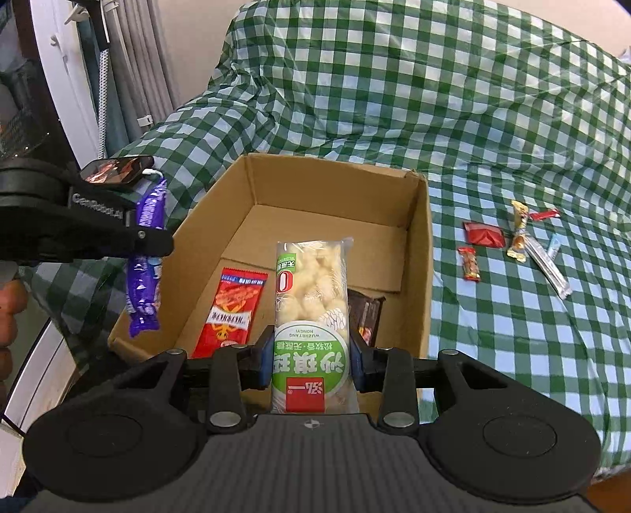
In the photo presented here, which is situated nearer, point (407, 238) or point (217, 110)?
point (407, 238)

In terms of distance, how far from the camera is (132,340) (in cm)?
25.5

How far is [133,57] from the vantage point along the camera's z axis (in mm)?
631

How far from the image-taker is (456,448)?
0.143 ft

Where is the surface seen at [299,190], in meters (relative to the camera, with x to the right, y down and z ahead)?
(-0.020, -0.117, 0.460)

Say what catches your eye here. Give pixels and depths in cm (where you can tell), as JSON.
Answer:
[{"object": "red snack packet", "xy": [231, 308], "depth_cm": 35.5}, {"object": "dark brown bar", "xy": [365, 316], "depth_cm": 33.5}, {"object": "open cardboard box", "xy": [418, 253]}, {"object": "clear-and-green puffed snack pack", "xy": [312, 300]}, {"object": "phone", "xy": [116, 172], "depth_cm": 36.2}]

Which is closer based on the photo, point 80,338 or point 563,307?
point 80,338

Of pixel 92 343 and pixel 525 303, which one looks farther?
pixel 525 303

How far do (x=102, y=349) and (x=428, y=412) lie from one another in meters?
0.41

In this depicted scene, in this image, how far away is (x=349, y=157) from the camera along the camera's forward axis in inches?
25.15

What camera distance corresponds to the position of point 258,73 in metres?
0.60

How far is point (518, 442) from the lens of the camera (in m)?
0.04

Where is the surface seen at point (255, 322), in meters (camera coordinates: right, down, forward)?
(-0.070, 0.071, 0.353)

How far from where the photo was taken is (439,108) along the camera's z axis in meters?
0.55

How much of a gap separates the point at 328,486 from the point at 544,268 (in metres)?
0.55

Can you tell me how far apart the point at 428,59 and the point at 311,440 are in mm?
698

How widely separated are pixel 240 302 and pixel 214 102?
1.512 ft

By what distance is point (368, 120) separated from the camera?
0.62 m
